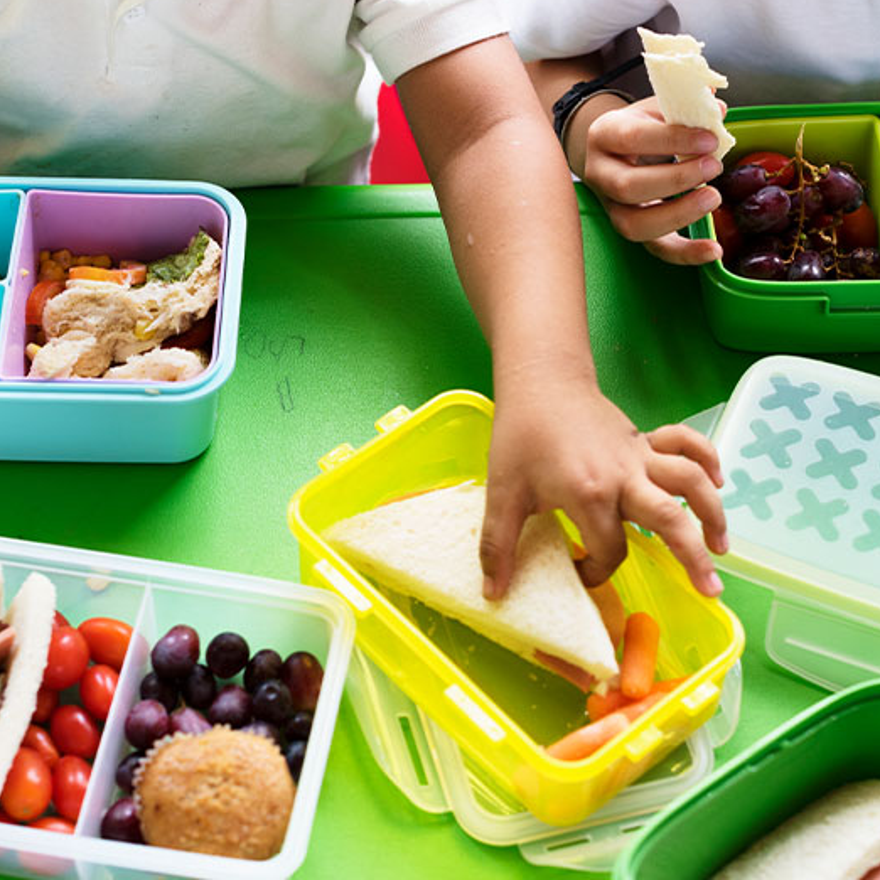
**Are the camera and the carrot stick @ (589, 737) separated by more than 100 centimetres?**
no

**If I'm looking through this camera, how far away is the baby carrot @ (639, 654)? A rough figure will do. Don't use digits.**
eighty-three centimetres

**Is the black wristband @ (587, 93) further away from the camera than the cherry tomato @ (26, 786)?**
yes

